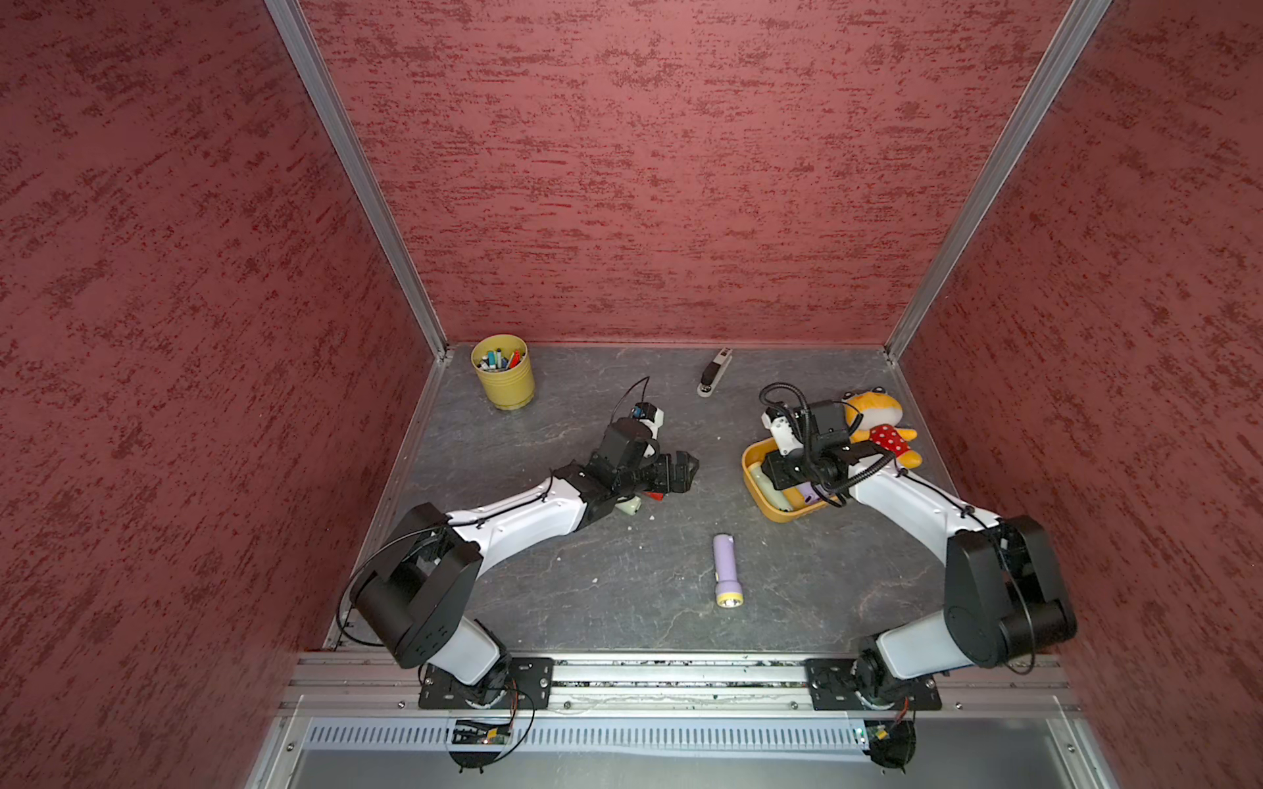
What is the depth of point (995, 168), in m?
0.885
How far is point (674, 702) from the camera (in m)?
0.741
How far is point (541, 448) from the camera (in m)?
1.039
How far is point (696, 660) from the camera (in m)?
0.787
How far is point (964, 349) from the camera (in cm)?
100.9
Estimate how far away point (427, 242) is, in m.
1.039
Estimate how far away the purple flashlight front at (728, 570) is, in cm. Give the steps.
Real size ≈ 12.7 cm
Endpoints: (724, 533), (731, 608)
Apparent size = √((731 - 724)² + (608 - 533)²) = 75 px
Focal length ≈ 480 px
Depth = focal length · real size / apparent size = 480 · 12.7 / 75 = 81.3 cm
